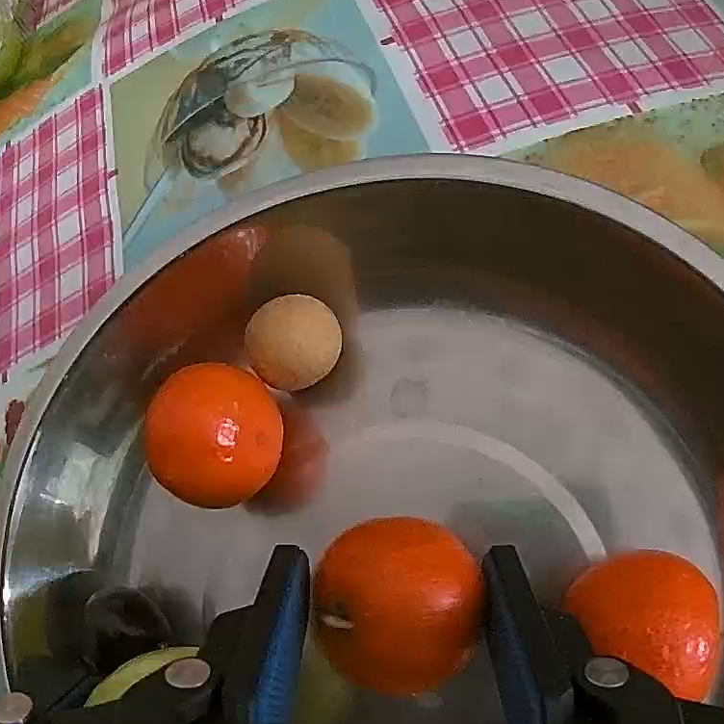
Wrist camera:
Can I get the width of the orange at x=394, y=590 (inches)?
Width-wise, the orange at x=394, y=590 comes in at 1.2 in.

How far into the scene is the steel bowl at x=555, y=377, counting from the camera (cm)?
The distance between the lens and the steel bowl at x=555, y=377 is 14.7 cm.

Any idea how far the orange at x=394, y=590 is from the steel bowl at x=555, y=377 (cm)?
The orange at x=394, y=590 and the steel bowl at x=555, y=377 are 7.4 cm apart.

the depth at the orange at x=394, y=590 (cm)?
In this image, the depth of the orange at x=394, y=590 is roughly 10.1 cm.

